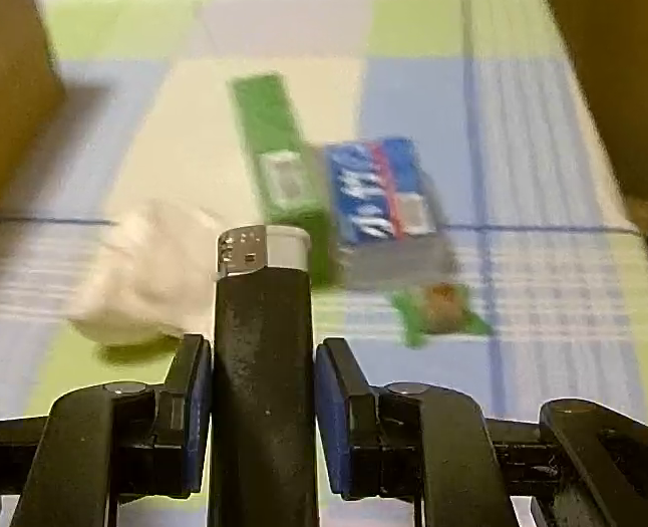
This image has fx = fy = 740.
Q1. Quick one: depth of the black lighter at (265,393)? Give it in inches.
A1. 5.3 inches.

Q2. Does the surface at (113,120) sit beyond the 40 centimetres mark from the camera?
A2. Yes.

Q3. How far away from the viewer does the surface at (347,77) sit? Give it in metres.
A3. 0.518 metres.

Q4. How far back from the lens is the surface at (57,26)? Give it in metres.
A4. 0.595 metres.

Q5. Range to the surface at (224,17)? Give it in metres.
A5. 0.588 metres.

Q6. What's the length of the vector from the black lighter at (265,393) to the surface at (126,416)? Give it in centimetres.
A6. 3.7 centimetres.

